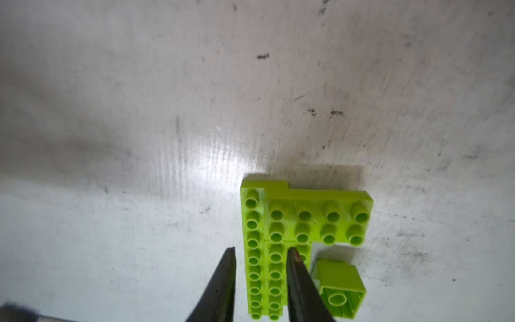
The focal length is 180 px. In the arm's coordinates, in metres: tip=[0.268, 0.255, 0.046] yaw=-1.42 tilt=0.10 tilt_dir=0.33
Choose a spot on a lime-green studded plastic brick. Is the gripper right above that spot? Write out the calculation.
Lime-green studded plastic brick: pixel (288, 217)
Spot straight below the gripper: (263, 232)
Gap right in the picture ≈ 0.015 m
Gap up in the picture ≈ 0.010 m
Picture right, in the arm's axes = (cos(yaw), sin(yaw)) = (cos(-1.42), sin(-1.42)) = (0.150, -0.989)
Picture up, in the arm's axes = (-sin(yaw), cos(yaw)) = (0.989, 0.150)
Move = gap right * picture right + gap up * picture up = 0.015 * (0.150, -0.989) + 0.010 * (0.989, 0.150) = (0.012, -0.013) m
Target = tip + move = (0.268, 0.255) + (0.012, -0.013) = (0.280, 0.242) m
Distance to move = sqrt(0.012^2 + (-0.013)^2) = 0.018 m
Lined up (within 0.02 m)? 0.018 < 0.02, so yes
